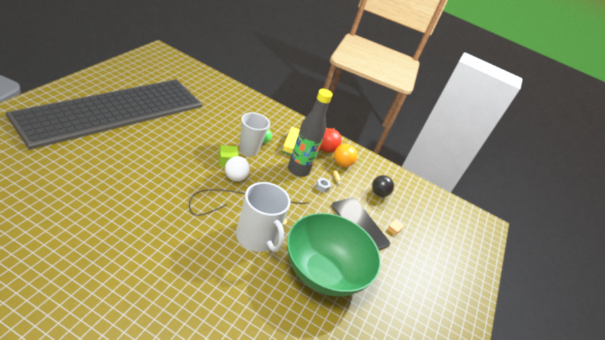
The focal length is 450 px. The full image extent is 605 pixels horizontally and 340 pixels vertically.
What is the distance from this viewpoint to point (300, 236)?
0.935 m

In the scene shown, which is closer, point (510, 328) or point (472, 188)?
point (510, 328)

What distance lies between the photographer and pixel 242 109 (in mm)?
1279

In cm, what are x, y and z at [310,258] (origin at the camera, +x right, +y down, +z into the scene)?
(1.8, 18.3, 93.6)

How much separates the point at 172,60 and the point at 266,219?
29.57 inches

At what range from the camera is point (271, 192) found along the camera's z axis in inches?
36.40

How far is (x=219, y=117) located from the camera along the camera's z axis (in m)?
1.223

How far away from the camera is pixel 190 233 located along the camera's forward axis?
35.65 inches

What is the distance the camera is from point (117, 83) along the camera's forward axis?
47.71 inches

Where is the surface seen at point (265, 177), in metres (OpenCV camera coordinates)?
(-0.091, 0.017, 1.091)

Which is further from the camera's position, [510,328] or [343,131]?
[343,131]

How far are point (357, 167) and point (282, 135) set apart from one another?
223 mm

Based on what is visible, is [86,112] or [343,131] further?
[343,131]

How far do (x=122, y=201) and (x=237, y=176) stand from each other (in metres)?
0.247

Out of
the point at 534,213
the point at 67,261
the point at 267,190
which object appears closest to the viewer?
the point at 67,261

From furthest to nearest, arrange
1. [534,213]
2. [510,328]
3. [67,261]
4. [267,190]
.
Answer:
1. [534,213]
2. [510,328]
3. [267,190]
4. [67,261]

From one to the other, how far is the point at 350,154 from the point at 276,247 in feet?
1.284

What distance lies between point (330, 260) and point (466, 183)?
1.841 meters

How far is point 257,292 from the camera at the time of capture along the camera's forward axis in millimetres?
845

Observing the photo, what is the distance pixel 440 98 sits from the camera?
208.0 cm

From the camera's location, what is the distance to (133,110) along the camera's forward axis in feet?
3.666

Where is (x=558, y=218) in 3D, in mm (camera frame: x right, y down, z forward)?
(1453, 274, 2549)

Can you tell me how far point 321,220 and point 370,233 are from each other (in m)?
0.141
